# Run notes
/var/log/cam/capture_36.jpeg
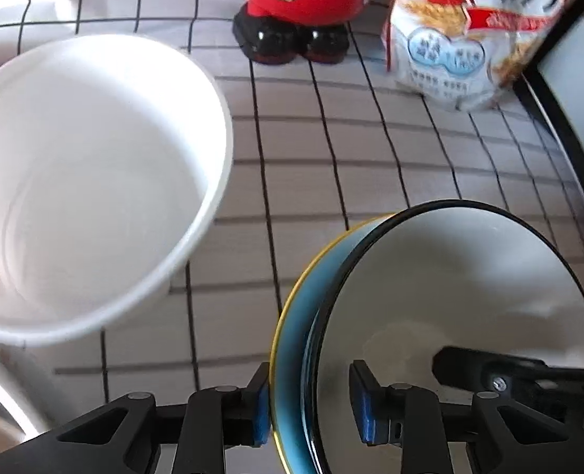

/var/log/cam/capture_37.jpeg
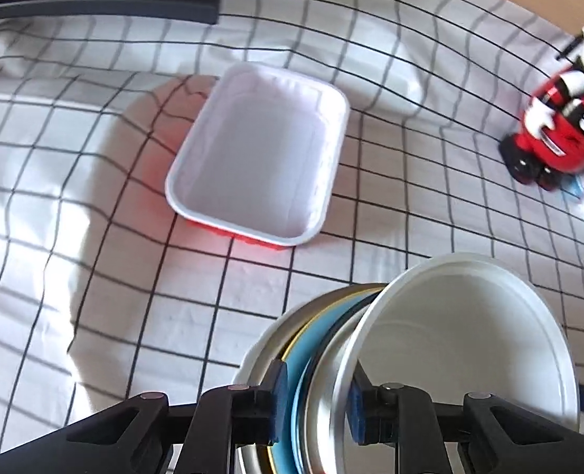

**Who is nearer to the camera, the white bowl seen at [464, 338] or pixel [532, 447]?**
pixel [532, 447]

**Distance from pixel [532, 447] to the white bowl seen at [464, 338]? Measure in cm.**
12.6

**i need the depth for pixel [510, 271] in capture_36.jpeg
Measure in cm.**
15.9

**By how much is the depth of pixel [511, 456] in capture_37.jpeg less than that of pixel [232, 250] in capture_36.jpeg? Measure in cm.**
15.9

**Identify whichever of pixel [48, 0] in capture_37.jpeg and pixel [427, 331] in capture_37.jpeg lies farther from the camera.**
pixel [48, 0] in capture_37.jpeg

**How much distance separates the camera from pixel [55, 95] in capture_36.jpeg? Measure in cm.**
17.2

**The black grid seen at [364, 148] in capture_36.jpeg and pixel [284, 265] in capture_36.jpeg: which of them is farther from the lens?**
black grid seen at [364, 148] in capture_36.jpeg

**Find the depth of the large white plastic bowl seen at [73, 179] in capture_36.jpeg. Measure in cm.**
21.4

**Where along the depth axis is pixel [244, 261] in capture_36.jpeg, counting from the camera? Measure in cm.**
21.6

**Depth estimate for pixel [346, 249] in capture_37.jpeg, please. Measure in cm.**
31.7

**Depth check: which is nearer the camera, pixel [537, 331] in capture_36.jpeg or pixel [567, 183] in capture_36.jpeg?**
pixel [537, 331] in capture_36.jpeg

